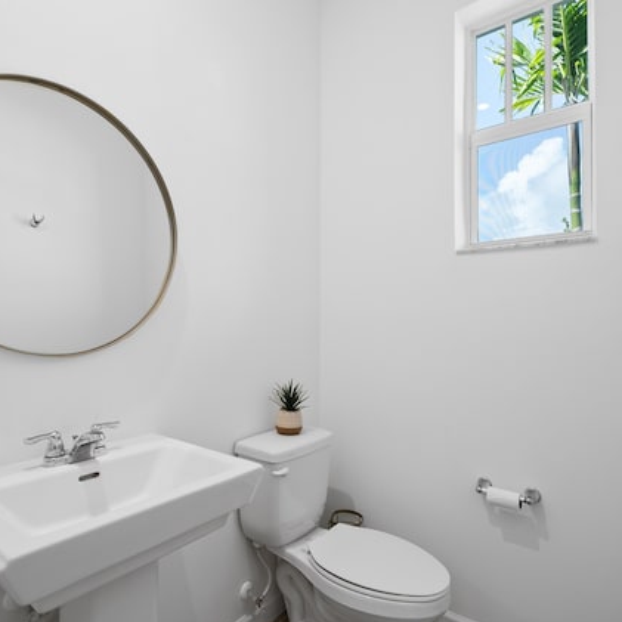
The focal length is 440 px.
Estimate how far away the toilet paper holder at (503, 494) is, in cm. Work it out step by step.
Edge pixels: (474, 487), (540, 501)
Physical size ≈ 22.4 cm
Size in pixels = √((540 − 474)² + (501 − 487)²) = 67 px
Depth = focal length × physical size ÷ size in pixels = 440 × 22.4 ÷ 67 = 147.1 cm
